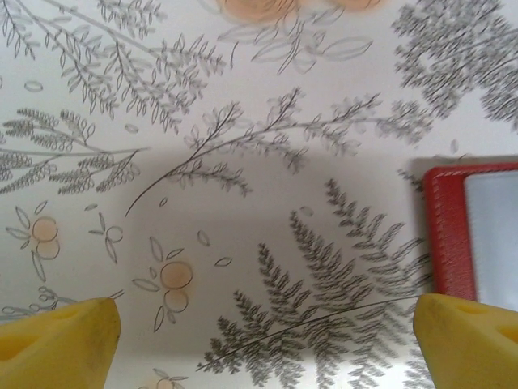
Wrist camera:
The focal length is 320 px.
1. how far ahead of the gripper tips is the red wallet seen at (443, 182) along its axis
~4.1 cm
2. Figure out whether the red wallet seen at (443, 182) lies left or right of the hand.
right
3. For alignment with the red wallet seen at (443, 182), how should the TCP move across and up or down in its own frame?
right 6.7 cm, then up 2.4 cm
